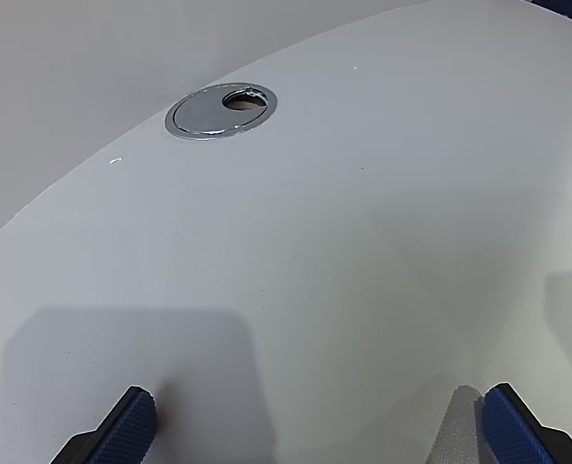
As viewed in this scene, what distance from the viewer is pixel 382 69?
0.254m

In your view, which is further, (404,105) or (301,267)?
(404,105)

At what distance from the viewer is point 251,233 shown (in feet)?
0.512

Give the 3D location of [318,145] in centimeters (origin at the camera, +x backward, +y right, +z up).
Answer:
(-19.3, 1.5, 4.3)

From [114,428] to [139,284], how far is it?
0.067 meters

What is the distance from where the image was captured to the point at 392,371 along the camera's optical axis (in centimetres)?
11.4

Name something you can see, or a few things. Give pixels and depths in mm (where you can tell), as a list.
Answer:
- table [385,239]: 150 mm
- wall [61,6]: 151 mm
- cable grommet [221,110]

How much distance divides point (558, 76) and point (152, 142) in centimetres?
32.0

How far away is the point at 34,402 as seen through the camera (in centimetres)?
11.2

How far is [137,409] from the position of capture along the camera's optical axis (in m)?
0.097

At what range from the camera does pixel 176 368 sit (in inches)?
4.69

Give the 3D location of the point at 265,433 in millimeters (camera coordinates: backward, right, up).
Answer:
(-104, -7, -57)

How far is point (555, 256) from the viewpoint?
0.459ft

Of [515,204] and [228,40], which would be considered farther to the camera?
[228,40]

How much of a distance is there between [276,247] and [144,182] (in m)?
0.079

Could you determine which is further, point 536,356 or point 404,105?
point 404,105

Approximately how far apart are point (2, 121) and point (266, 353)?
0.168 m

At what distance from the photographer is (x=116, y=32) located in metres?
0.184
